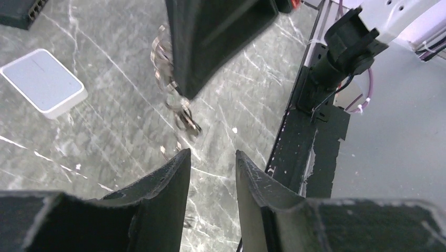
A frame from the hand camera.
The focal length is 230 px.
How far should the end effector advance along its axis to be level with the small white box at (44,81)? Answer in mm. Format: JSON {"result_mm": 182}
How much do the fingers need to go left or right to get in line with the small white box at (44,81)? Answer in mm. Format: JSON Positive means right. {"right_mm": -261}
